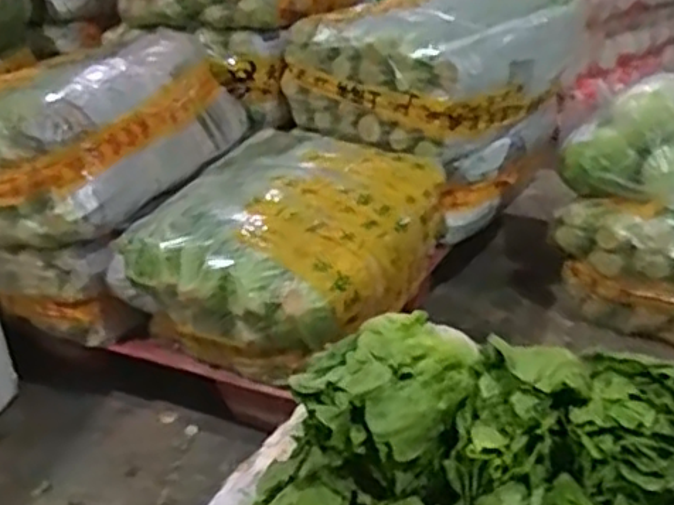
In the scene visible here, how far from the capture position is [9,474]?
1.224m

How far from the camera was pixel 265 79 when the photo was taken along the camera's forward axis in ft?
5.296

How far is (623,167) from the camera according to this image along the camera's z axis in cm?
150.8

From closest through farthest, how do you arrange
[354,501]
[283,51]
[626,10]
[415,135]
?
[354,501] → [415,135] → [283,51] → [626,10]

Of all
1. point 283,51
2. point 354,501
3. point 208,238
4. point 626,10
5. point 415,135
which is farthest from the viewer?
point 626,10

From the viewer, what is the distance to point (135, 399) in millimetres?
1389

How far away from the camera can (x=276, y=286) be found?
1086mm

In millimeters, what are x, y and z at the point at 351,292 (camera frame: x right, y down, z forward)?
(20, 55, 1096)

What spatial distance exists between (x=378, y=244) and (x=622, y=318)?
0.565 meters

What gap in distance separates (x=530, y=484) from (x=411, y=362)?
121 millimetres

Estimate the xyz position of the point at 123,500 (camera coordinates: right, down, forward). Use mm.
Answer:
(-320, 373, 1171)

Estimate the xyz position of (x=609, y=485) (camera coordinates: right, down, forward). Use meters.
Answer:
(0.177, 0.152, 0.532)

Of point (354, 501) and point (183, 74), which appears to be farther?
point (183, 74)

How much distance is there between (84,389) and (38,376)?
105mm

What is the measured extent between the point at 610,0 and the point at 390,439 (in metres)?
1.999

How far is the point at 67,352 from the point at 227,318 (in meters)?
0.413

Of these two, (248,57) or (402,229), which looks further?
(248,57)

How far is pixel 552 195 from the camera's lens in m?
2.225

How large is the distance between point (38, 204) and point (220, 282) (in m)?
0.321

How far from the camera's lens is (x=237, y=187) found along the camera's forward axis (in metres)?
1.257

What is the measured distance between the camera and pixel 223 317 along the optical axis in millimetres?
1148

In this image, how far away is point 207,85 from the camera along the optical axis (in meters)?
1.473

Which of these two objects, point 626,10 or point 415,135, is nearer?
point 415,135
